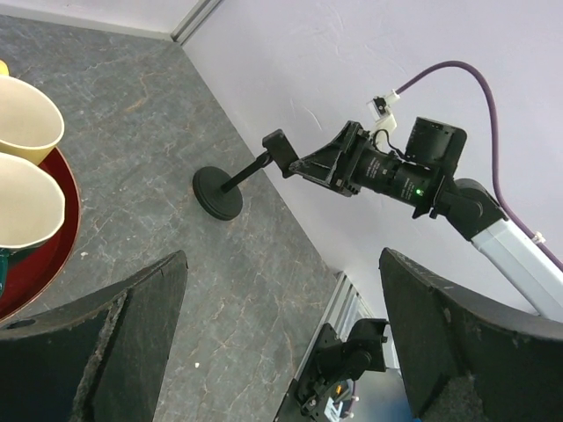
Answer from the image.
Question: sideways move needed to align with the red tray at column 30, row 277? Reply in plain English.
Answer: For the red tray: 26.2 cm to the left.

